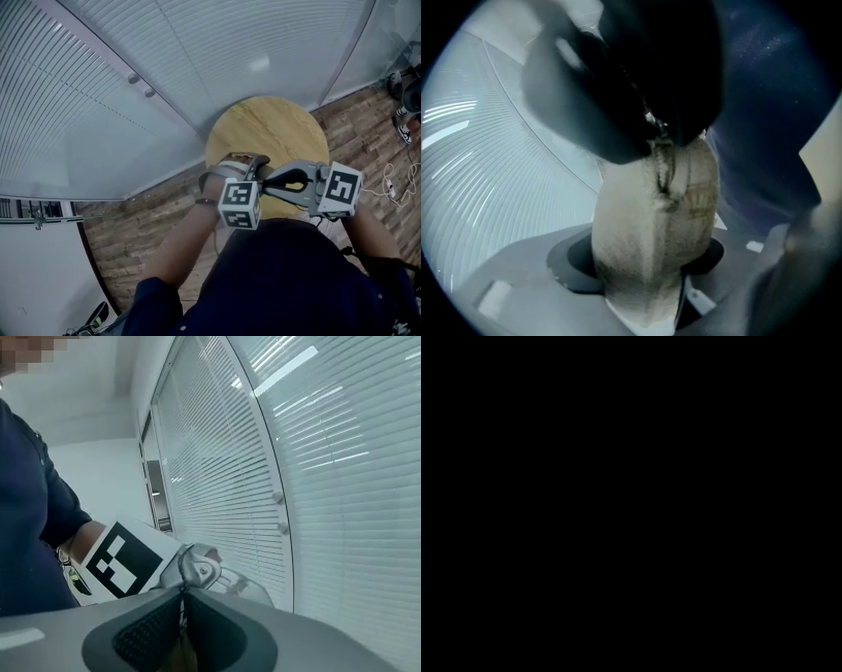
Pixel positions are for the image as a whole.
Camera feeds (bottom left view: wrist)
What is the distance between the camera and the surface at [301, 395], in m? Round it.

0.39 meters

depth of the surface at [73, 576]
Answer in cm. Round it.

118 centimeters

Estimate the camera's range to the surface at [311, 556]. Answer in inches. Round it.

18 inches

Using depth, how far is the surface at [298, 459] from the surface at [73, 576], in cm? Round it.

208 centimeters

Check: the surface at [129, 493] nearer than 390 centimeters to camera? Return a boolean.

True

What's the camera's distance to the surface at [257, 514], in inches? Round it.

25 inches

